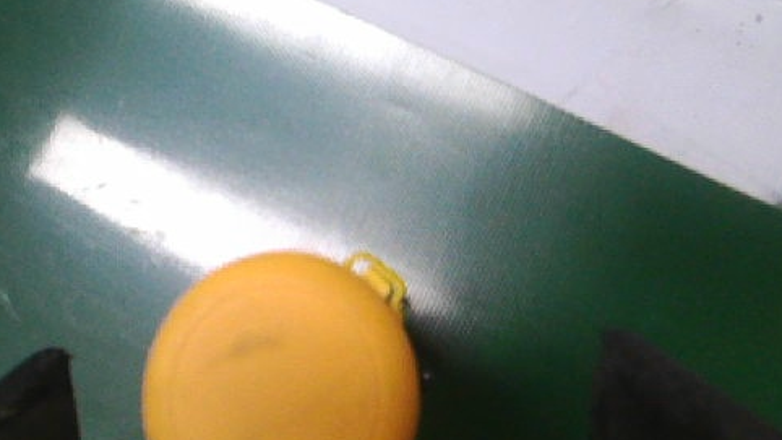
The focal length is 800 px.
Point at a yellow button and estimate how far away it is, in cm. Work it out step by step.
Pixel: (279, 390)
Edges: (143, 400), (417, 400)
Size in pixels = 417 - 143 = 274 px
Actual size: about 3.8 cm
Distance = focal length * actual size / size in pixels = 800 * 3.8 / 274 = 11.1 cm
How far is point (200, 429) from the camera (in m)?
0.11
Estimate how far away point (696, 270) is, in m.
0.17
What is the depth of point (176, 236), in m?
0.18
